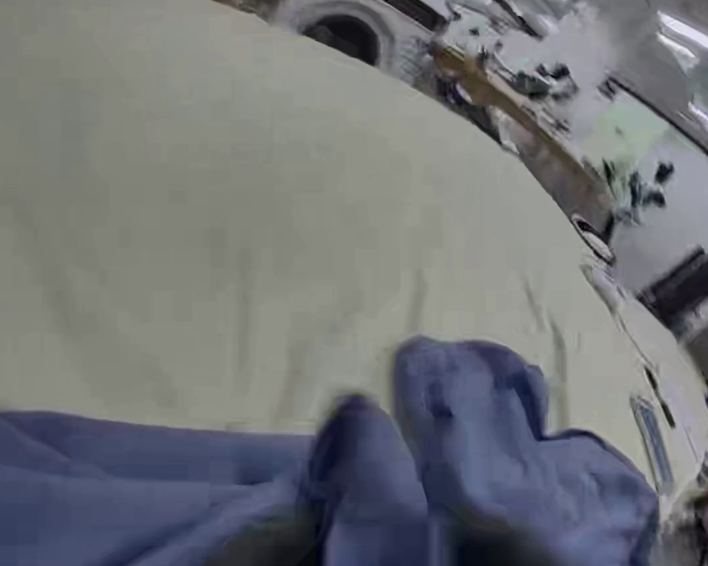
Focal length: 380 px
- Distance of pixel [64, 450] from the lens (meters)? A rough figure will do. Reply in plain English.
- Somewhere near 0.10 metres.
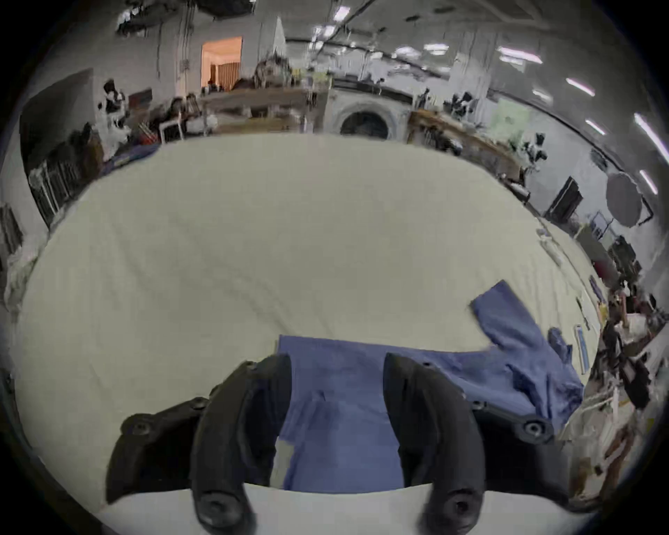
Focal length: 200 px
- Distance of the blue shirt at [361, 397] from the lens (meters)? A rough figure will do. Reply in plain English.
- Somewhere near 0.16 metres.
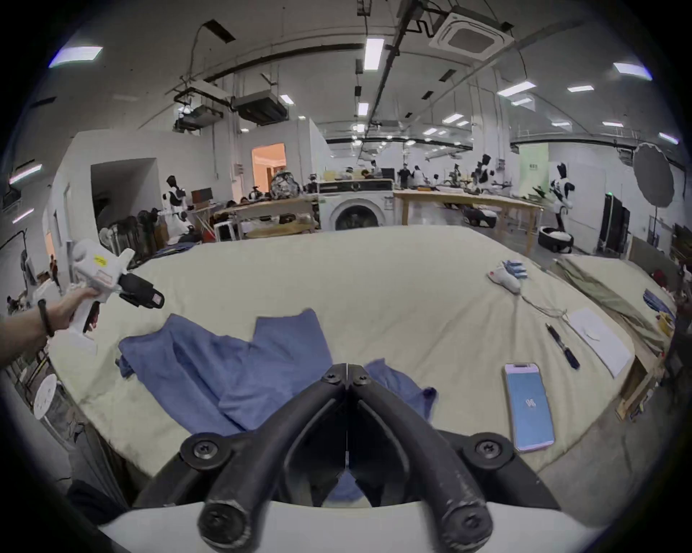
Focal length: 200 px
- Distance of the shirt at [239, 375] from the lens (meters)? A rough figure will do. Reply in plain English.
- Somewhere near 0.28 metres.
